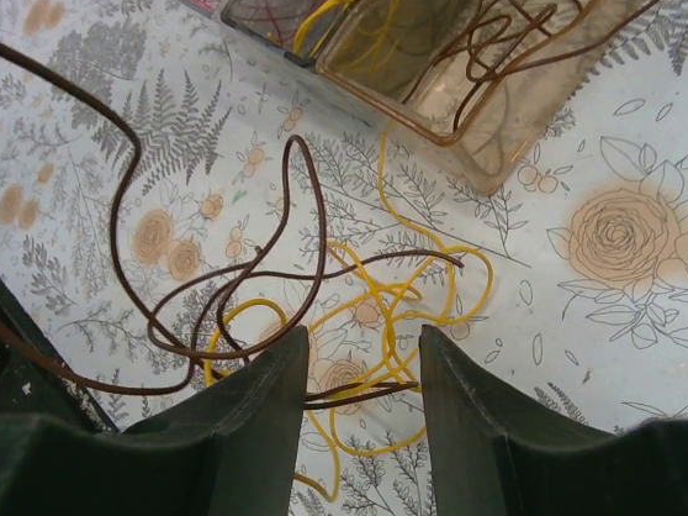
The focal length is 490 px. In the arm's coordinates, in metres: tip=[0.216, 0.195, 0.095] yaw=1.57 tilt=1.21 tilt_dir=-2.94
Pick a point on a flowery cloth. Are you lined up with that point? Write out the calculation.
Flowery cloth: pixel (620, 235)
Going straight down, the gripper lands at: (450, 362)
Gap right in the picture ~ 0.076 m
Gap up in the picture ~ 0.048 m
Picture right, in the arm's axes = (cos(yaw), sin(yaw)) = (cos(1.57), sin(1.57)) = (0.001, 1.000)
Picture up, in the arm's axes = (-sin(yaw), cos(yaw)) = (-1.000, 0.001)
Move = gap right * picture right + gap up * picture up = 0.076 * (0.001, 1.000) + 0.048 * (-1.000, 0.001) = (-0.048, 0.076) m
New position = tip + move = (0.216, 0.195) + (-0.048, 0.076) = (0.168, 0.271) m
Length of the move = sqrt((-0.048)**2 + 0.076**2) = 0.090 m
Lined up (within 0.02 m)? 0.090 >= 0.02, so no
